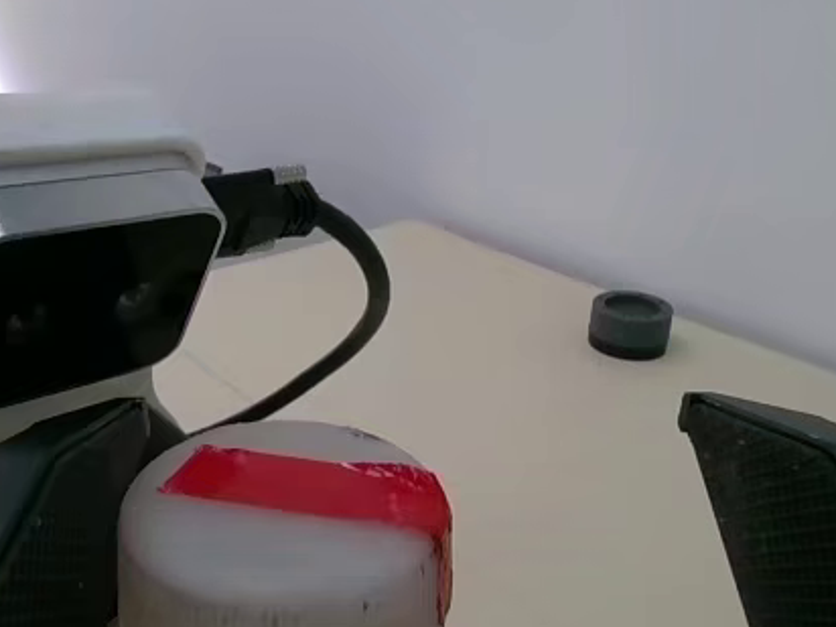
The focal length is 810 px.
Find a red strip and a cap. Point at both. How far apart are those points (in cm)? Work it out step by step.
Red strip: at (394, 494), depth ≈ 9.2 cm
Cap: at (287, 550), depth ≈ 8.5 cm
Offset in the image plane ≈ 1.3 cm
Depth offset = 9.2 − 8.5 = 0.7 cm
Distance = √(offset in the image plane² + depth offset²) = √(1.3² + 0.7²) = 1.5 cm
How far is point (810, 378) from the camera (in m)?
0.58
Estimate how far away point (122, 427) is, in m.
0.09
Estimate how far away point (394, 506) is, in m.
0.09
